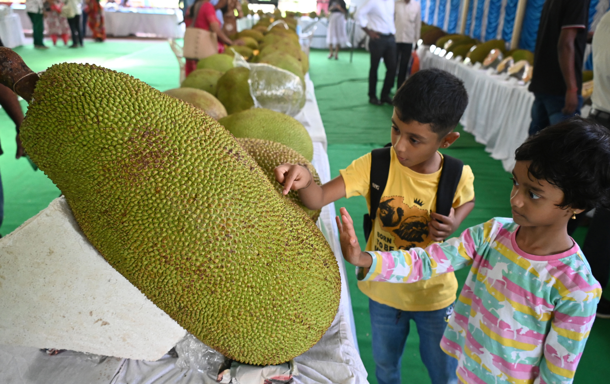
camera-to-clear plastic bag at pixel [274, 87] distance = 87 in
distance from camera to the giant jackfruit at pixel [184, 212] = 41 in
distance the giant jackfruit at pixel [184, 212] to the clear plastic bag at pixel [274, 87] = 50 in
